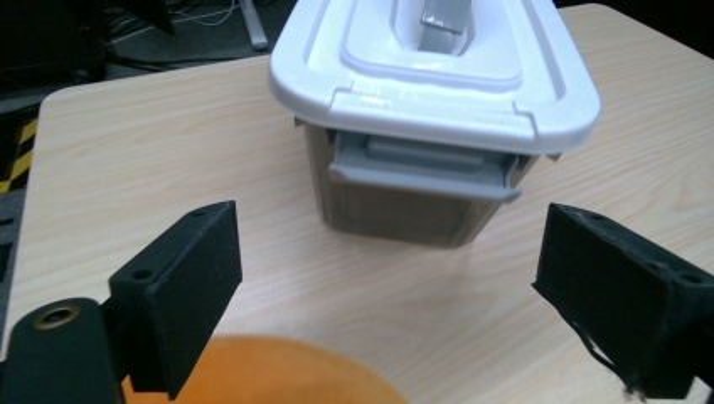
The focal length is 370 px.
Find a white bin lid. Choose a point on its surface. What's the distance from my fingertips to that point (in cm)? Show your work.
Where the fingertips would meet: at (388, 226), depth ~ 11.4 cm
White bin lid: at (502, 95), depth ~ 18.5 cm
Forward = object depth - fingertip depth = 18.5 - 11.4 = 7.1 cm
Right of the fingertips ~ 6.4 cm
Down from the fingertips ~ -6.2 cm
Total distance = sqrt(forward**2 + right**2 + down**2) = sqrt(7.1**2 + 6.4**2 + (-6.2)**2) = 11.4 cm
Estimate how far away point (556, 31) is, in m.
0.226
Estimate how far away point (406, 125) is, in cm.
16.7
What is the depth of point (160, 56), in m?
1.581
